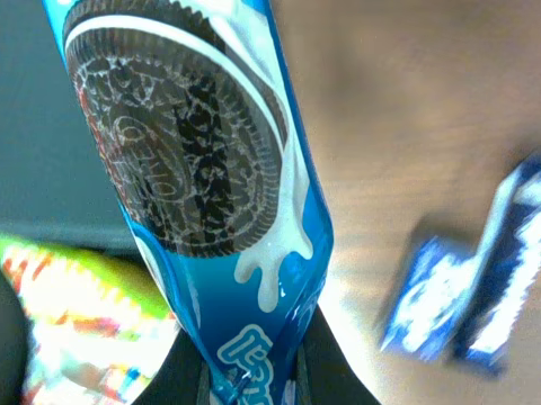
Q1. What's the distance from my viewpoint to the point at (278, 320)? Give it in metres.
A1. about 0.073 m

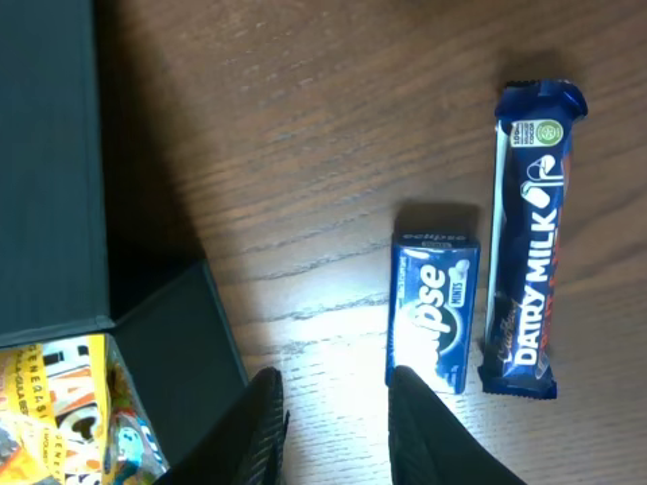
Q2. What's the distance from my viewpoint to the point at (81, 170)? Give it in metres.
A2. about 0.172 m

